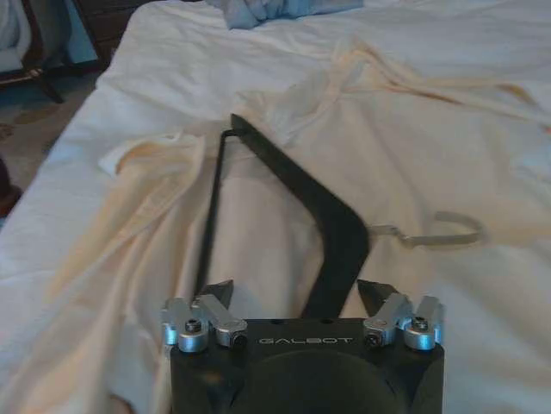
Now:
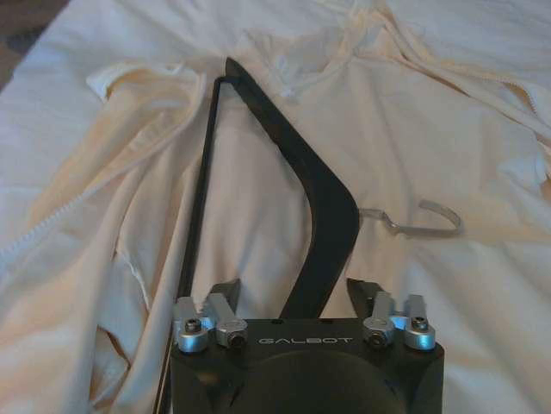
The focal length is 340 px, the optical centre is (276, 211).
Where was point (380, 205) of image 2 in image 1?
[392, 226]
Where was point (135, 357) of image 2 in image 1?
out of view
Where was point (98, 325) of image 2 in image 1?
[111, 393]
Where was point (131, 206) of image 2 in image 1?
[140, 268]
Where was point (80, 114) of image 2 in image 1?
[94, 193]
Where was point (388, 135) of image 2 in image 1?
[389, 157]
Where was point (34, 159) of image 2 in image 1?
[54, 240]
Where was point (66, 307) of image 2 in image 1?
[79, 378]
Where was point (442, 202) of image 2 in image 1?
[458, 211]
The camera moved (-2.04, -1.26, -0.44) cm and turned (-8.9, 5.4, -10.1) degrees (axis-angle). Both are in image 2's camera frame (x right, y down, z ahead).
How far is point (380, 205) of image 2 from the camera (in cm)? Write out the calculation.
In image 1: (392, 226)
Lens distortion: small
Without the rotation = (392, 226) rotated by (8.9, -5.4, 10.1) degrees = (358, 190)
Parallax in x = 358 - 380 = -22 px
Pixels from centre = 358 - 276 = 82 px
Depth = (focal length · move right - pixels from centre · move ahead) / parallax = (340 · (-2.04) - 82 · (-0.44)) / (-22) = (-693.6 - (-36.08)) / (-22) = -657.52 / (-22) = 29.9 cm
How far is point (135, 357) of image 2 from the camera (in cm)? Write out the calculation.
In image 1: out of view, so can't triangulate
Depth by eye ≈ 18.8 cm
